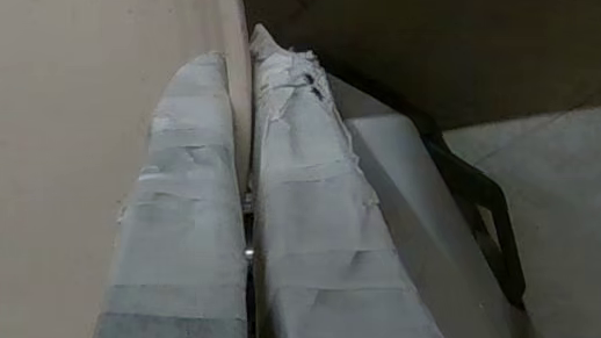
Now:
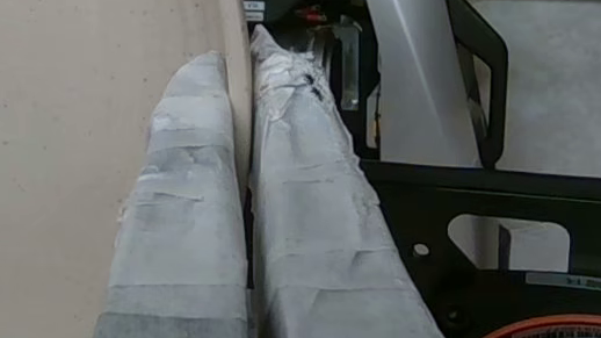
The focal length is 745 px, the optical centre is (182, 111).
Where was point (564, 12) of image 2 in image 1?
out of view
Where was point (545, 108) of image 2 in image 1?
out of view
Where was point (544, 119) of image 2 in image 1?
out of view
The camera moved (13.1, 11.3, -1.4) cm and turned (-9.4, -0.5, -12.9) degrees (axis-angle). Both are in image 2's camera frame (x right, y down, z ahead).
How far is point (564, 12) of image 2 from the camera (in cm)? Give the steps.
Match in image 1: out of view, so can't triangulate
Estimated depth ~ 101.5 cm
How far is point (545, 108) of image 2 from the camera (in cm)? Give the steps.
Match in image 1: out of view, so can't triangulate
Estimated depth ~ 106.3 cm
